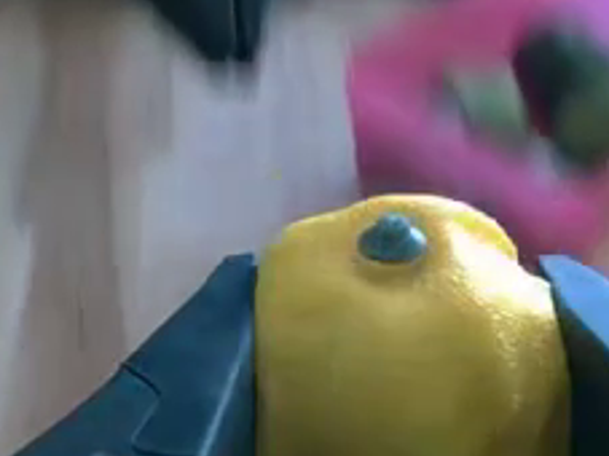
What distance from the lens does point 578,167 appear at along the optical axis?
0.387 metres

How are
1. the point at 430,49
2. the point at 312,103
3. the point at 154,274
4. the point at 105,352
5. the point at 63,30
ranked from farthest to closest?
1. the point at 63,30
2. the point at 312,103
3. the point at 430,49
4. the point at 154,274
5. the point at 105,352

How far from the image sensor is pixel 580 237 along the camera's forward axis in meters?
0.352

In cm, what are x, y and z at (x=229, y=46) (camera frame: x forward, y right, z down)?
(19.4, -1.7, -4.1)

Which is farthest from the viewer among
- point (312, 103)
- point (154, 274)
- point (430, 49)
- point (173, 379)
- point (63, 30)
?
point (63, 30)

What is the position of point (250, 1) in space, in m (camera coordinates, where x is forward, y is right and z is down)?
(0.198, -0.012, -0.052)

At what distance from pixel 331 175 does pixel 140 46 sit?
147 millimetres

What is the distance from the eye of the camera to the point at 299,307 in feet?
0.286

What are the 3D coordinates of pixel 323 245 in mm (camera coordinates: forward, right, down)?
(92, 2, 2)

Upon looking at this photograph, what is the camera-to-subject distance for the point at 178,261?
0.373 metres

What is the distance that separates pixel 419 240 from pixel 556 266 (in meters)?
0.024

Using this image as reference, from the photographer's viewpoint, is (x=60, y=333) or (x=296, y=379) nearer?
(x=296, y=379)

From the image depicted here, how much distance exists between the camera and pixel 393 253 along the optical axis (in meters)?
0.088

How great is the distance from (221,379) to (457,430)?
2.3 centimetres

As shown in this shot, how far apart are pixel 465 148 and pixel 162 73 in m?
0.193

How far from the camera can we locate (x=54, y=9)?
50.9cm

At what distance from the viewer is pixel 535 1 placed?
0.458 meters

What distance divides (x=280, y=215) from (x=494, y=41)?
155 mm

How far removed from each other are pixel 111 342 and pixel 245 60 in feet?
0.585

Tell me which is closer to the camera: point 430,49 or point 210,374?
point 210,374

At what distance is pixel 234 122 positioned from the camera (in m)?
0.442

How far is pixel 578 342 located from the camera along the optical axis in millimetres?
87

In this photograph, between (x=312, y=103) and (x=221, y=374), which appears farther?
(x=312, y=103)
